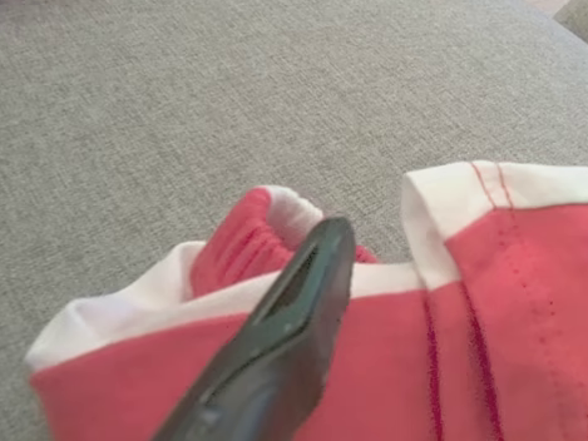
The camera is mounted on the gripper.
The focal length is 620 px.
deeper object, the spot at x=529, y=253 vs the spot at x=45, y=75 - the spot at x=45, y=75
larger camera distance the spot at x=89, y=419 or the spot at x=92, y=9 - the spot at x=92, y=9
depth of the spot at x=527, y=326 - 103 millimeters
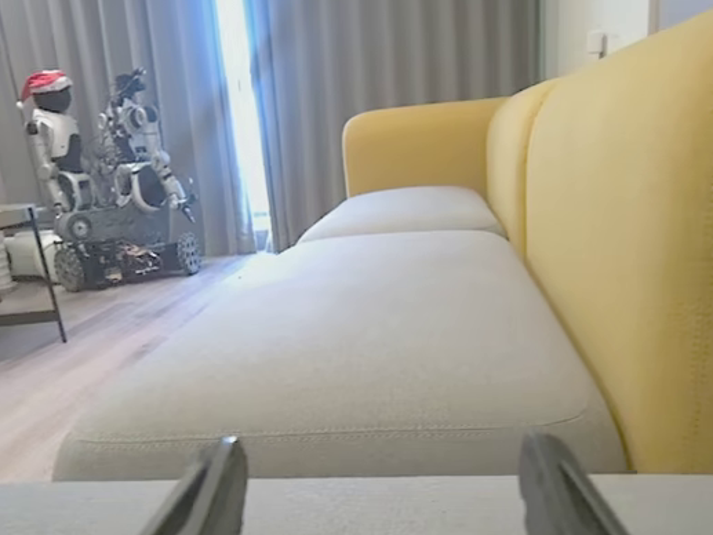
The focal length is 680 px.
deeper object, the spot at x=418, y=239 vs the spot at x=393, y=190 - the spot at x=393, y=190
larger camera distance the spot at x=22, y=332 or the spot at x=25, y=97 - the spot at x=25, y=97
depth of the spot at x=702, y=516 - 344 millimeters
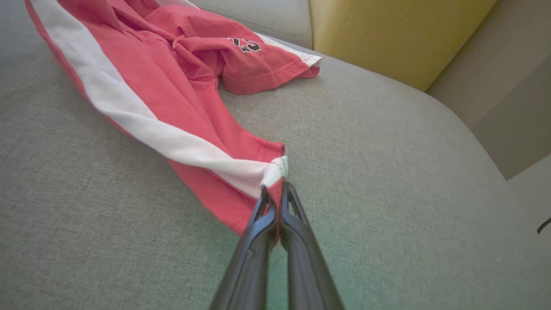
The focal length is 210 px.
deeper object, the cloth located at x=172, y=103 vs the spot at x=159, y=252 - the cloth located at x=172, y=103
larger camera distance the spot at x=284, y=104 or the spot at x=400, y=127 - the spot at x=400, y=127
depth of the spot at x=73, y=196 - 133 millimeters
